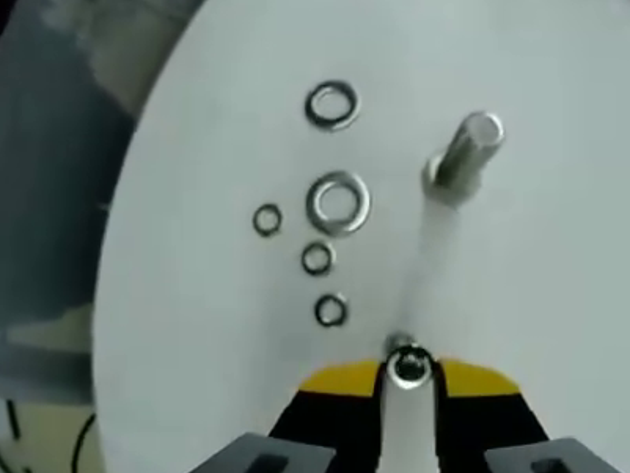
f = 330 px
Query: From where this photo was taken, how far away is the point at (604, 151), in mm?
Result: It's 158 millimeters away.
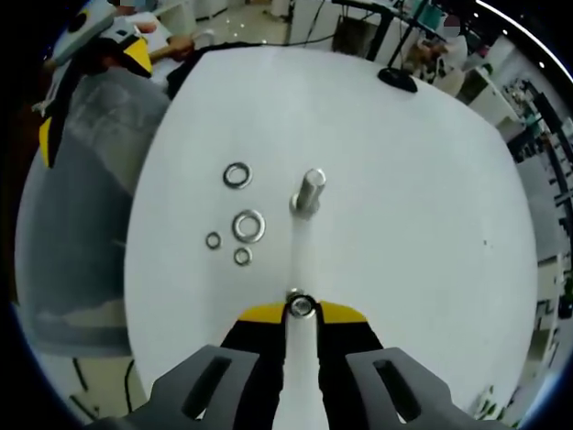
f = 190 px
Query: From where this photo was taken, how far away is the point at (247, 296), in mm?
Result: It's 182 millimeters away.
